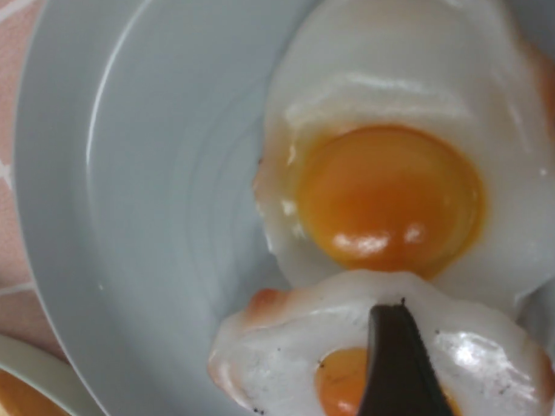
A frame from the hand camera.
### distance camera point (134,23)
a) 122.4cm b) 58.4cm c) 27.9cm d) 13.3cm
d) 13.3cm

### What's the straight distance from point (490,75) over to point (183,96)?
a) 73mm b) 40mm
a) 73mm

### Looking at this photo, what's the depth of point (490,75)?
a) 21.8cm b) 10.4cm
b) 10.4cm

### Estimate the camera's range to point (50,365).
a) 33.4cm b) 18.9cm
b) 18.9cm

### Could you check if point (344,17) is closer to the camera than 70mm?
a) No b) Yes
a) No

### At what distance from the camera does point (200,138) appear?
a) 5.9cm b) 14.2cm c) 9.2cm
b) 14.2cm

